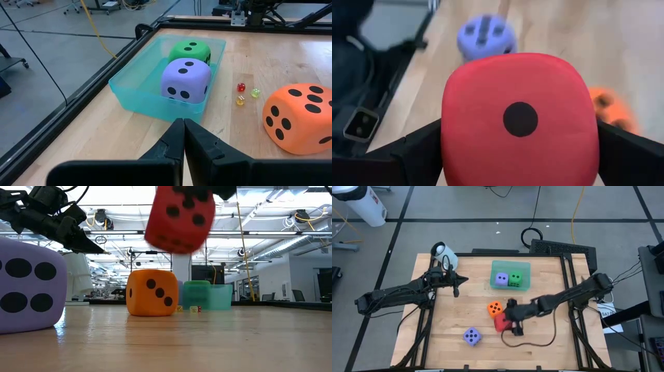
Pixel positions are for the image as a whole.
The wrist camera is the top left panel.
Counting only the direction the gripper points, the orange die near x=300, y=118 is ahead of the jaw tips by 0.095 m.
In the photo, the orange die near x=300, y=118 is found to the right of the gripper.
